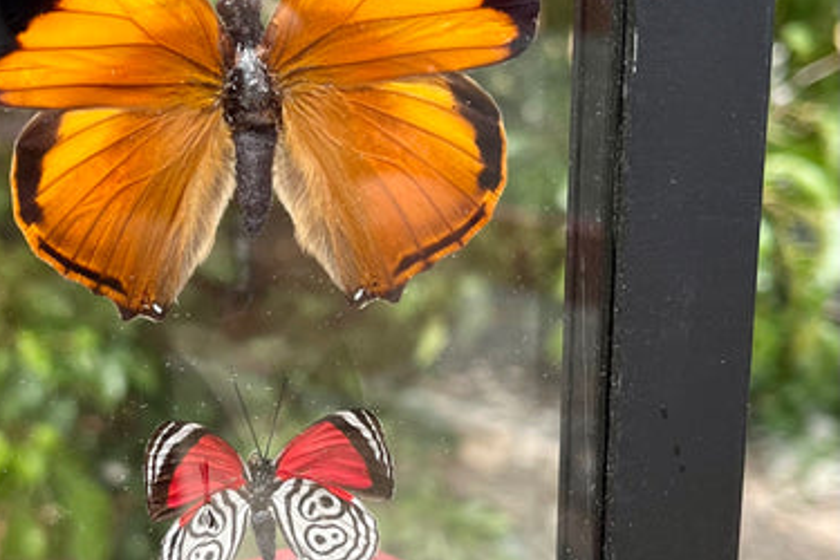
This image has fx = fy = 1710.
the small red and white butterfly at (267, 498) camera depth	10.2 inches
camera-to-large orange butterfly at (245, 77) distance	9.3 inches
